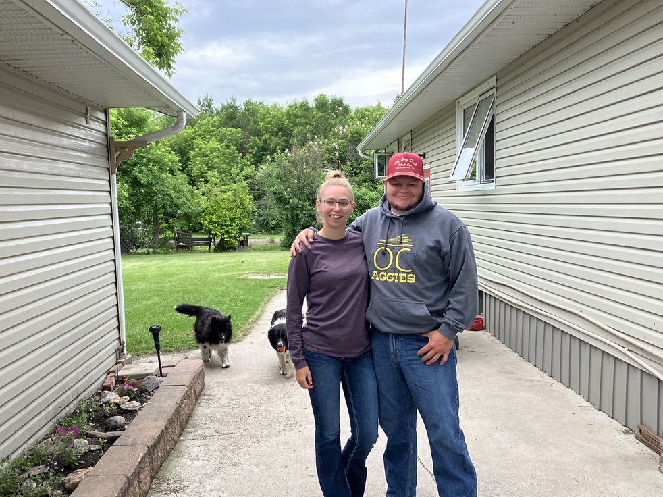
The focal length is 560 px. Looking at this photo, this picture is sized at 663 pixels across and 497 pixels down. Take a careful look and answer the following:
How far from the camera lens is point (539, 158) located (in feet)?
19.5

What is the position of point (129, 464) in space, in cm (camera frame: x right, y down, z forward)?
(-116, 124, 315)

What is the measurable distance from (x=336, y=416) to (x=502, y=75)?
569cm

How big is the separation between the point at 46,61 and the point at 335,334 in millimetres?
2888

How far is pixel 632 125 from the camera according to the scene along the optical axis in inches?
166

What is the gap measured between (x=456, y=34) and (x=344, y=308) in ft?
13.7

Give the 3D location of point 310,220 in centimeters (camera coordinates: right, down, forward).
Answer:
(-104, -136, 2723)

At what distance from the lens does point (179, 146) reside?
4457 cm

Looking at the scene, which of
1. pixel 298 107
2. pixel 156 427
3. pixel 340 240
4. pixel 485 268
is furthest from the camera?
pixel 298 107

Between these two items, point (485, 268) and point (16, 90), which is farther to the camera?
point (485, 268)

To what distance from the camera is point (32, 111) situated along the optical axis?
4273 mm

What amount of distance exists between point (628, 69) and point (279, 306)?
24.2ft

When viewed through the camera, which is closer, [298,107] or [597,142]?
[597,142]

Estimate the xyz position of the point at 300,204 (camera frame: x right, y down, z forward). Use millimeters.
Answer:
(-1507, -2107, 26783)

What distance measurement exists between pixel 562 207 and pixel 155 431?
410 centimetres

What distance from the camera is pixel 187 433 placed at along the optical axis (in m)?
4.37

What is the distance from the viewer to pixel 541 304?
5.94 m

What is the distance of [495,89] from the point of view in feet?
23.9

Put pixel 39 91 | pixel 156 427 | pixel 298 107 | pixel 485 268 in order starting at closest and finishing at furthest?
pixel 156 427
pixel 39 91
pixel 485 268
pixel 298 107

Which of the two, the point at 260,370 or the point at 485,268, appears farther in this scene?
the point at 485,268

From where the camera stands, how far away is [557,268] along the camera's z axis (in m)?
5.52

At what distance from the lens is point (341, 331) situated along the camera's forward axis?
2652 mm

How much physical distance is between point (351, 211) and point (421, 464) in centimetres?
199
